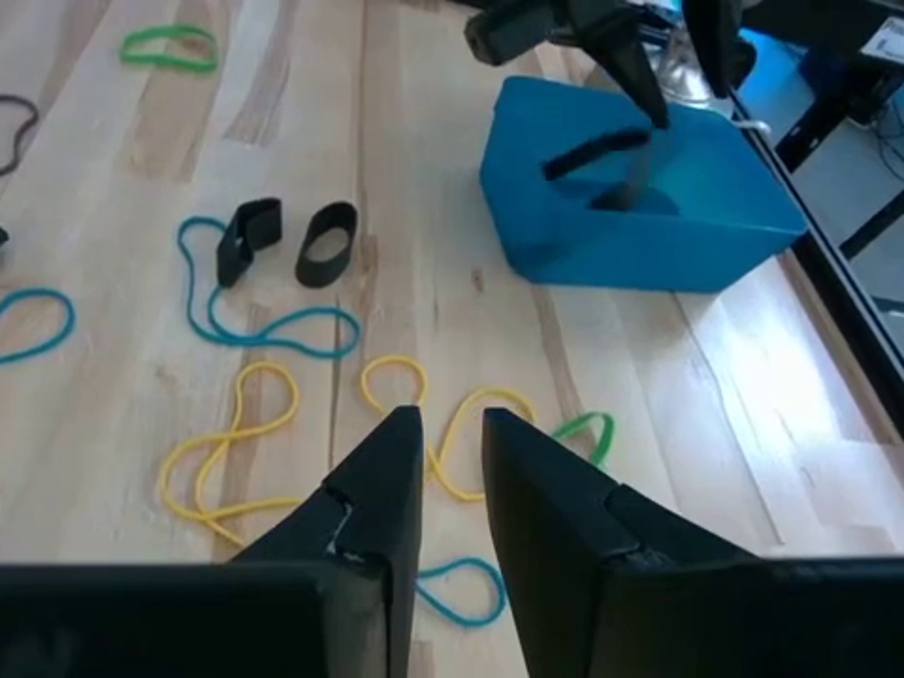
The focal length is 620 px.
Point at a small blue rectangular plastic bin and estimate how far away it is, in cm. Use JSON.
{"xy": [646, 247], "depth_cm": 35.9}
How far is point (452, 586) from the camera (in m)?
0.252
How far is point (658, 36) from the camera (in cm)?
62.9
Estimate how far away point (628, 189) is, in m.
0.462
